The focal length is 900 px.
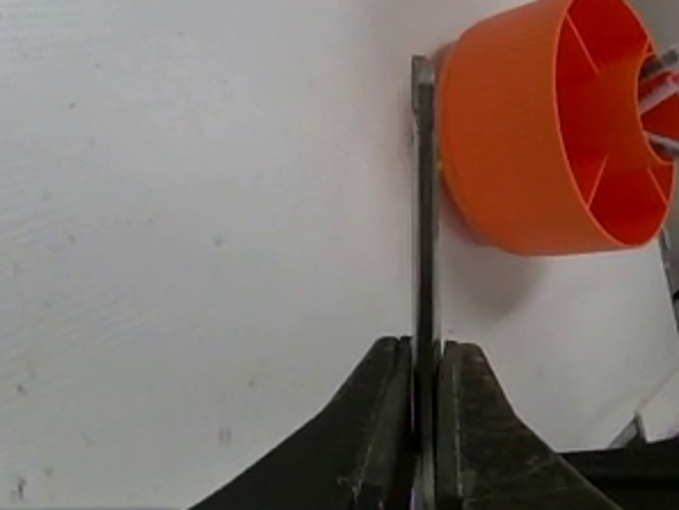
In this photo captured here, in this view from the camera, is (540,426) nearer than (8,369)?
No

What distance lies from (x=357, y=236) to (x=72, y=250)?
0.513 feet

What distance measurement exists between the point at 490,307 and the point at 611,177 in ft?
0.355

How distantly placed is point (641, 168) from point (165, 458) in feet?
0.930

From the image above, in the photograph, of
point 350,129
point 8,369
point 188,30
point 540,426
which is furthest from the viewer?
point 540,426

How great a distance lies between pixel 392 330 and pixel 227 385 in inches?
4.38

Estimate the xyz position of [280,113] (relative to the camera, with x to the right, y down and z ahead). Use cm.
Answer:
(-2.7, -6.7, 43.2)

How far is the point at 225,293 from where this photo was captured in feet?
1.306

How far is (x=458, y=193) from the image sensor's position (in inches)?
19.40

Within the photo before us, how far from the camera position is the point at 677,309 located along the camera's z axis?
2.562 ft

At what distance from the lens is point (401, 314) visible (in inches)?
18.87

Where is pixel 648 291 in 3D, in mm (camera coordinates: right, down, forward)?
(252, 30, 706)

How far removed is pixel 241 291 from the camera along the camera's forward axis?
404 mm

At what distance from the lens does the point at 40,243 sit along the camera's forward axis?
0.341 metres

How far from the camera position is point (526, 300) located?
57.0 centimetres

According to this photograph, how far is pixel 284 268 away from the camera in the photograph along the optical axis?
0.423 metres

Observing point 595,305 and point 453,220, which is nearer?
point 453,220

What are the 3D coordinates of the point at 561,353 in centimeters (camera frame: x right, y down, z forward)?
(15.1, 6.7, 59.5)

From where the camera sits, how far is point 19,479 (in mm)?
326

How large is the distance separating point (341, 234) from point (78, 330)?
0.149 m

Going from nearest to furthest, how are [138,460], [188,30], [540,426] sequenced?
[138,460], [188,30], [540,426]

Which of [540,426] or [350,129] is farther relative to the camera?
[540,426]

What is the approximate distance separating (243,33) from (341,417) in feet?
1.111
